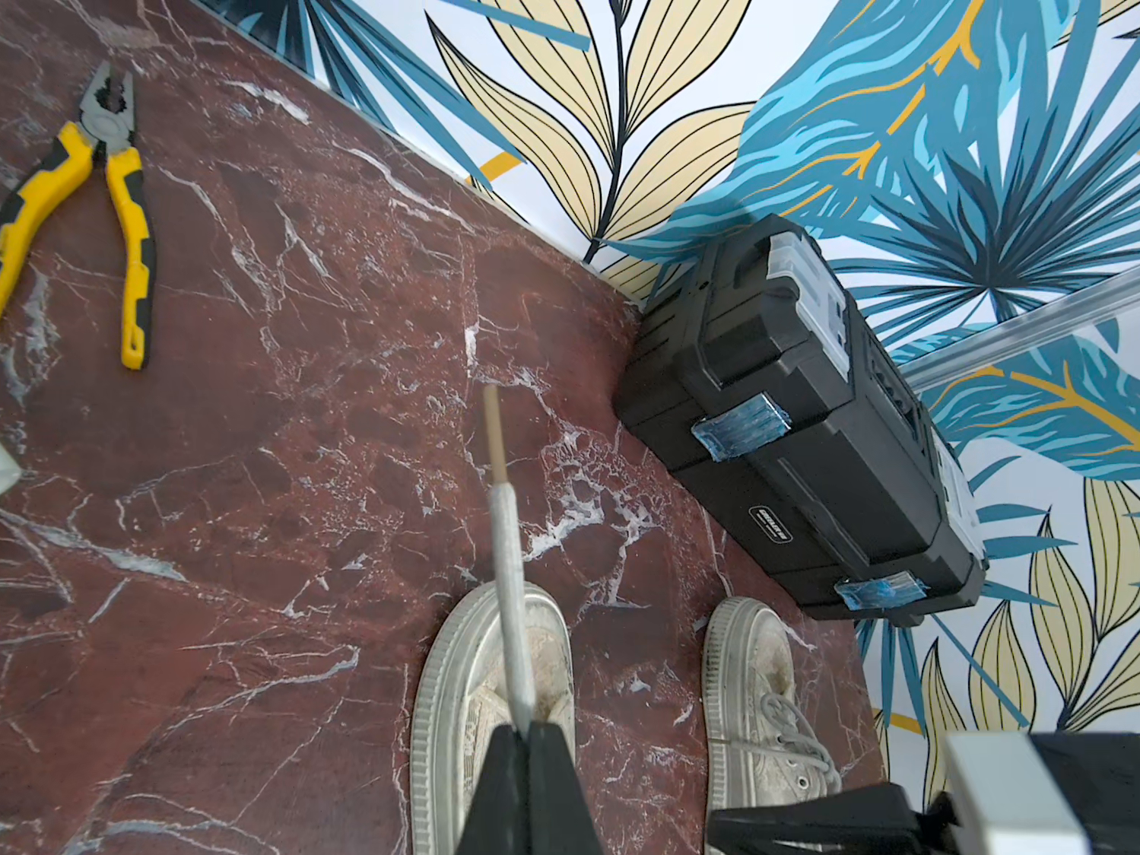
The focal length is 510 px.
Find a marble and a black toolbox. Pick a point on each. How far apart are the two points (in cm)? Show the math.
Marble: pixel (107, 676), depth ≈ 22.9 cm
Black toolbox: pixel (837, 492), depth ≈ 47.8 cm
Gap across the image ≈ 48.4 cm
Depth gap = 47.8 - 22.9 = 24.9 cm
Straight-line distance = √(gap across the image² + depth gap²) = √(48.4² + 24.9²) = 54.4 cm
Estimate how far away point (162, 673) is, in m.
0.241
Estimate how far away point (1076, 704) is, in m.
0.578
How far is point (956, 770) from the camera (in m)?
0.154
